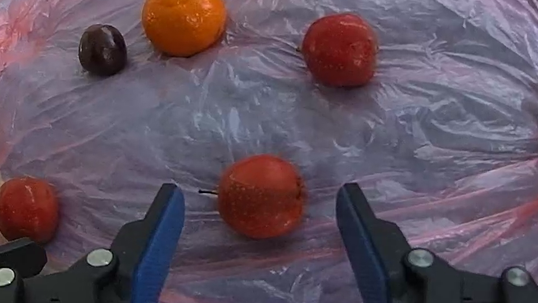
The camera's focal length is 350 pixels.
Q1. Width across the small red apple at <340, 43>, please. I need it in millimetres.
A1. 34 mm or so.

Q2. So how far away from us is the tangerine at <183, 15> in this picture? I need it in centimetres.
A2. It's roughly 17.0 cm from the lens.

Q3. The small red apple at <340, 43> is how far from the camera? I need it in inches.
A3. Depth: 5.8 in.

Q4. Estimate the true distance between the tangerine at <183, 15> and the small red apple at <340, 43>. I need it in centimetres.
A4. Somewhere around 7.9 cm.

